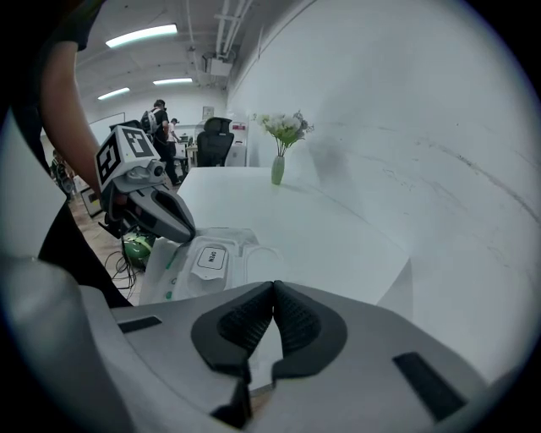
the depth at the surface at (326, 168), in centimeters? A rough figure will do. 58 cm
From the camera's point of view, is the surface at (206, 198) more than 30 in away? nope
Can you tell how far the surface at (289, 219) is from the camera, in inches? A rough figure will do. 15 in
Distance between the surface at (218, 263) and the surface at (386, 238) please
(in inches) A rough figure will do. 20 in
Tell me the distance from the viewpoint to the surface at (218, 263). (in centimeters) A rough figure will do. 16 cm
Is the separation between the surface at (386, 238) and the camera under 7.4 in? nope
